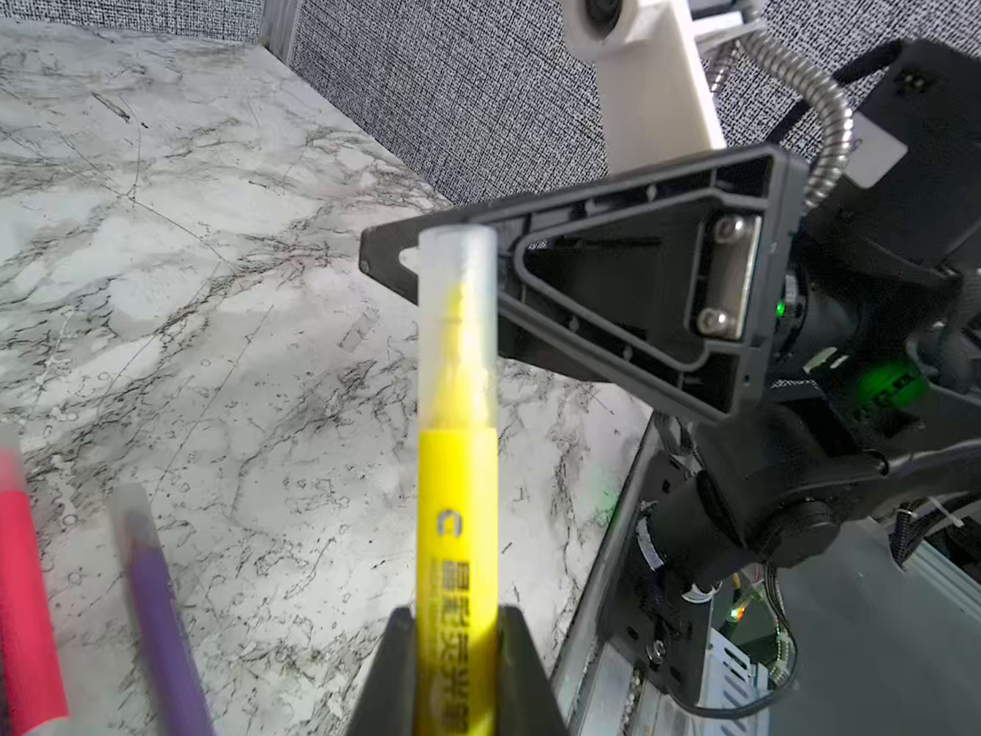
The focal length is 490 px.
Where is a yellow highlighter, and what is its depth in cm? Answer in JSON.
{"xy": [456, 592], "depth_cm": 8.5}
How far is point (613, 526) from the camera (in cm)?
37.5
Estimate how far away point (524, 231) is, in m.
0.111
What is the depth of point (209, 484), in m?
0.264
